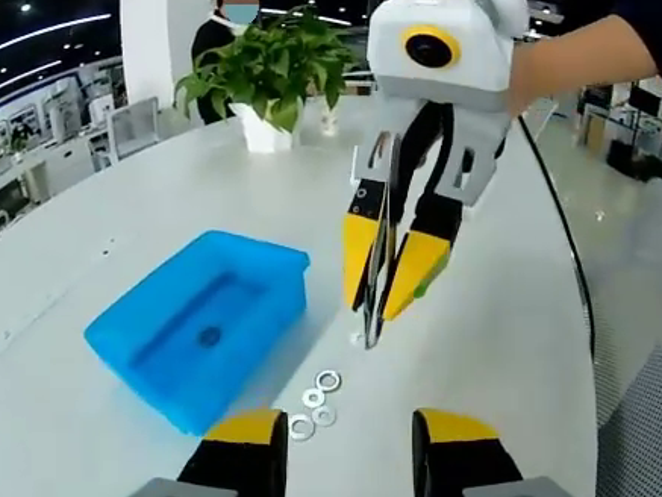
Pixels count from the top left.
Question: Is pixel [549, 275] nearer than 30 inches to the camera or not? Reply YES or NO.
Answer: YES

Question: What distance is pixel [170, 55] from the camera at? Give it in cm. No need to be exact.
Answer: Depth: 229 centimeters.

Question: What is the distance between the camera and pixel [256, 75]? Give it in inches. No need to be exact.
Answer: 22 inches from the camera.

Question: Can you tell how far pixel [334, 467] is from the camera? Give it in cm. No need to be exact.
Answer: Estimated at 16 centimeters.

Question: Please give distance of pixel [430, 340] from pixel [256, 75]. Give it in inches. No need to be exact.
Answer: approx 23 inches

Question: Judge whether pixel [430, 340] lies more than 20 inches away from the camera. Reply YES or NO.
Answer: NO

